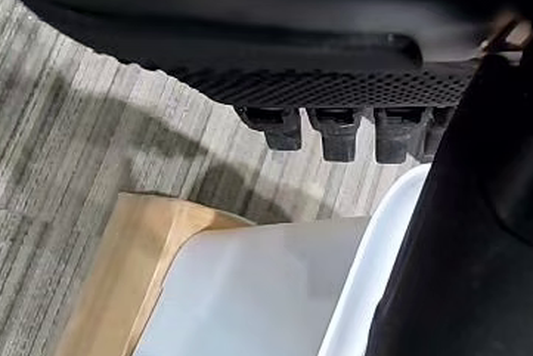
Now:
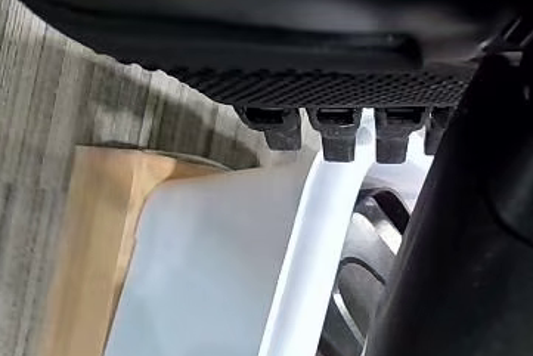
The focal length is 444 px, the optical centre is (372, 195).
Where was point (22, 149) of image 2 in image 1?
[67, 191]
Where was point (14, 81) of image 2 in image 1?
[72, 124]
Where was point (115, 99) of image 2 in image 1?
[165, 153]
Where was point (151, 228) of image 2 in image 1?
[179, 279]
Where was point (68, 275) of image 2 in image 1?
[84, 322]
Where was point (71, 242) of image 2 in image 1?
[93, 288]
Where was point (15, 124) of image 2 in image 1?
[65, 165]
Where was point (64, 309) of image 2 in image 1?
out of view
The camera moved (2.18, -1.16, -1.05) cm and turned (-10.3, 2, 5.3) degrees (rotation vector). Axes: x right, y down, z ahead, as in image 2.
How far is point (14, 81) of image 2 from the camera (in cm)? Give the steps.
Match in image 1: (72, 124)
Lens distortion: small
With the camera's turn undone = (72, 124) rotated by (10.3, -2, -5.3) degrees = (26, 67)
Disparity in y = 67 − 81 = -14 px
Pixels from centre = 67 − 195 = -128 px
Depth = (focal length × move down − pixels from centre × move ahead) ÷ disparity = (444 × (-1.16) − (-128) × (-1.05)) ÷ (-14) = (-515.04 − 134.4) ÷ (-14) = -649.44 ÷ (-14) = 46.4 cm
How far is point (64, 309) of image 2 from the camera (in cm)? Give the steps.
Match in image 1: out of view, so can't triangulate
Estimated depth ≈ 48.8 cm
